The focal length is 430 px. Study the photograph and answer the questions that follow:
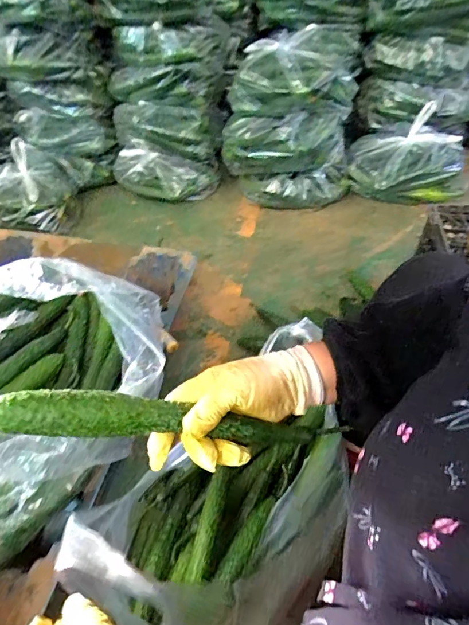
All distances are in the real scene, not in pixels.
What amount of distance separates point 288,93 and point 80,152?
71.7 centimetres

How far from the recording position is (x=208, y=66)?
1.35 metres

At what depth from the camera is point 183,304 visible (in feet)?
3.85

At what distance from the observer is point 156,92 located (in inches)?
52.97

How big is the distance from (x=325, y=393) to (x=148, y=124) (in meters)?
1.22

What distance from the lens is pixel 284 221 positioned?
4.517ft

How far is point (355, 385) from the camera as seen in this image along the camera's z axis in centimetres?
38.2

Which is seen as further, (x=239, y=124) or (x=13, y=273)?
(x=239, y=124)

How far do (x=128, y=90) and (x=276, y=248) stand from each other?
0.66 m

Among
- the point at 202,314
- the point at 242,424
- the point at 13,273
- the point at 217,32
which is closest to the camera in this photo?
the point at 242,424

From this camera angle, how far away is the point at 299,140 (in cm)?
122.8

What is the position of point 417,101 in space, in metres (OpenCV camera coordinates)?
(0.603, -0.695, 1.414)

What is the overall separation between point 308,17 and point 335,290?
927 mm

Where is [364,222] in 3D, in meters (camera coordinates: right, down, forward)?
(0.410, -0.285, 1.354)

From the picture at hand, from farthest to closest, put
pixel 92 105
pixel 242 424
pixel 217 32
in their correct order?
pixel 92 105 > pixel 217 32 > pixel 242 424

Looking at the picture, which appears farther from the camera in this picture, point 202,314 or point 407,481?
point 202,314

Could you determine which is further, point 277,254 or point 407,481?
point 277,254

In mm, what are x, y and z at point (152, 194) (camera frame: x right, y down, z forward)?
(-277, -399, 1453)

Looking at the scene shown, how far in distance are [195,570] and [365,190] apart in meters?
1.20

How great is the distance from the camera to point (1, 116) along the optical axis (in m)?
1.59

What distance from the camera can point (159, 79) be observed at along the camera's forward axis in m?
1.31

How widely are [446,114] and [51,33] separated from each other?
124.6cm

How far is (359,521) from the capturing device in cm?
25.0
